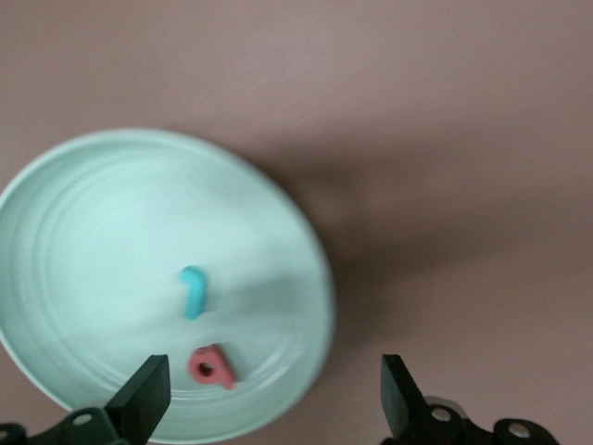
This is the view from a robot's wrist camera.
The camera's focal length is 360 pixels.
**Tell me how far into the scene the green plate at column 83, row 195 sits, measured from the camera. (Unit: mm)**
201 millimeters from the camera.

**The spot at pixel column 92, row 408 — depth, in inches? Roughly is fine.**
The camera is 4 inches from the spot at pixel column 92, row 408.

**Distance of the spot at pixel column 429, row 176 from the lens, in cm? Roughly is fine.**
20 centimeters.

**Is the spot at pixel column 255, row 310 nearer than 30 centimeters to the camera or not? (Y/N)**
Y

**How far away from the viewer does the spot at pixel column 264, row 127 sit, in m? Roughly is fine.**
It's 0.20 meters away.

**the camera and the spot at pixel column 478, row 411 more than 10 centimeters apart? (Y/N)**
Y

